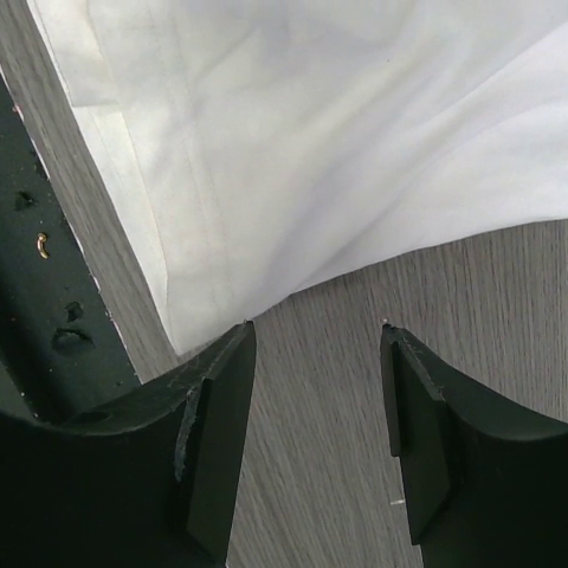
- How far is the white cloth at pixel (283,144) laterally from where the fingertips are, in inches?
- 0.5 inches to the left
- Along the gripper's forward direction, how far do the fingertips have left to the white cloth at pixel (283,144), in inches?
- Approximately 2.3 inches
